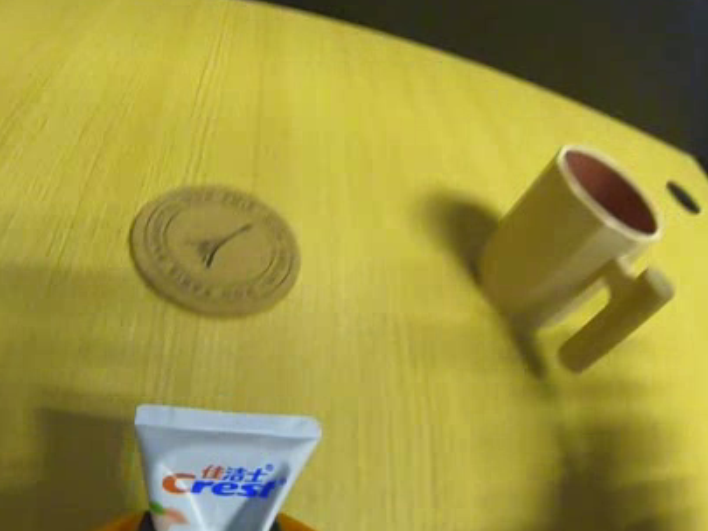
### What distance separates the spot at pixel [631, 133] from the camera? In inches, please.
26.7

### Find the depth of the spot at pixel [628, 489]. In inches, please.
11.2

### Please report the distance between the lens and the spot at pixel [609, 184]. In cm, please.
31.5

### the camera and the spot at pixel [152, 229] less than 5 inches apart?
nope

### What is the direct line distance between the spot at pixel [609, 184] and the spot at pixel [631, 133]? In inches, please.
17.8

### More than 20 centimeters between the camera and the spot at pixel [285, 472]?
nope

